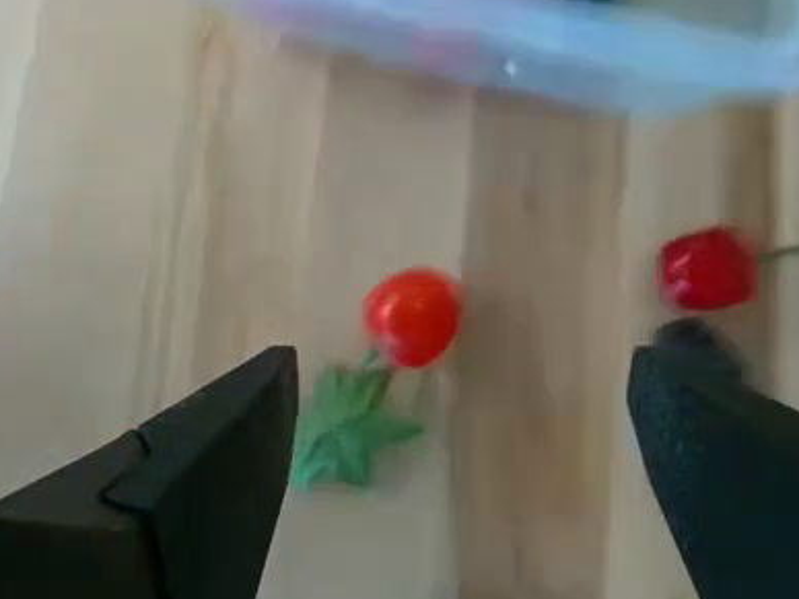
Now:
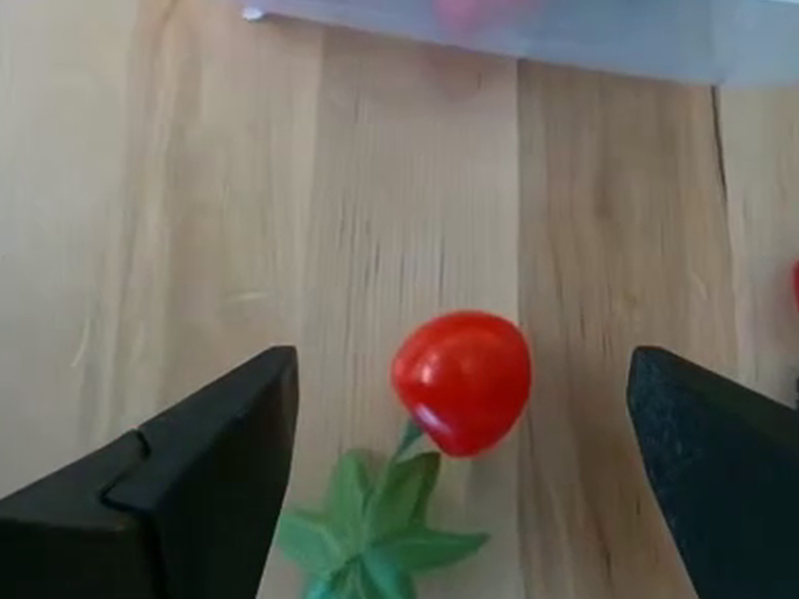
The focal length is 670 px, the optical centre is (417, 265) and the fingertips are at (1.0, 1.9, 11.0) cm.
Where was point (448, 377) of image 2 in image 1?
[402, 316]
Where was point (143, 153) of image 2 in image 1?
[189, 145]
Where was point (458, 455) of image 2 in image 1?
[406, 368]
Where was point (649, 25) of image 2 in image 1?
[571, 75]
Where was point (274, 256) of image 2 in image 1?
[285, 223]
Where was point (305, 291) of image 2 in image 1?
[307, 249]
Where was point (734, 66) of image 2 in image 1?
[634, 103]
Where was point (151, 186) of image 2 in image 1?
[195, 170]
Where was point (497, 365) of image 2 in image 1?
[437, 306]
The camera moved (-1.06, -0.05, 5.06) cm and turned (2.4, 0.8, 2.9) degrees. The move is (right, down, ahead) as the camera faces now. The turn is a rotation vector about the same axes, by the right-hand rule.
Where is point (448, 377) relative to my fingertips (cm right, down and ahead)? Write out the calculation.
In image 1: (402, 316)
Lens distortion: small
With the camera's turn undone = (402, 316) rotated by (-2.4, -0.8, -2.9) degrees = (396, 345)
Disparity in x = 396 - 448 = -52 px
Pixels from centre = 396 - 417 = -21 px
Depth = (focal length * move right - pixels from centre * move ahead) / disparity = (670 * (-1.06) - (-21) * 5.06) / (-52) = (-710.2 - (-106.26)) / (-52) = -603.94 / (-52) = 11.6 cm
Right of the camera = (x - centre x) * depth / focal length = (448 - 417) * 11.6 / 670 = 0.5 cm
Down from the camera = (y - centre y) * depth / focal length = (377 - 265) * 11.6 / 670 = 1.9 cm
From the fingertips = (right, down, depth) - fingertips = (0.5, 1.9, 11.6) - (1.0, 1.9, 11.0) = (-0.5, 0.0, 0.6) cm
Is that point where the fingertips would close? maybe
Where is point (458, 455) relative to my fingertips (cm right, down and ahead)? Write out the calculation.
In image 1: (406, 368)
Lens distortion: small
With the camera's turn undone = (406, 368) rotated by (-2.4, -0.8, -2.9) degrees = (403, 398)
Disparity in y = 398 - 455 = -57 px
Pixels from centre = 398 - 265 = 133 px
Depth = (focal length * move down - pixels from centre * move ahead) / disparity = (670 * (-0.05) - 133 * 5.06) / (-57) = (-33.5 - 672.98) / (-57) = -706.48 / (-57) = 12.4 cm
Right of the camera = (x - centre x) * depth / focal length = (458 - 417) * 12.4 / 670 = 0.8 cm
Down from the camera = (y - centre y) * depth / focal length = (455 - 265) * 12.4 / 670 = 3.5 cm
From the fingertips = (right, down, depth) - fingertips = (0.8, 3.5, 12.4) - (1.0, 1.9, 11.0) = (-0.2, 1.6, 1.4) cm
Is that point where the fingertips would close? no
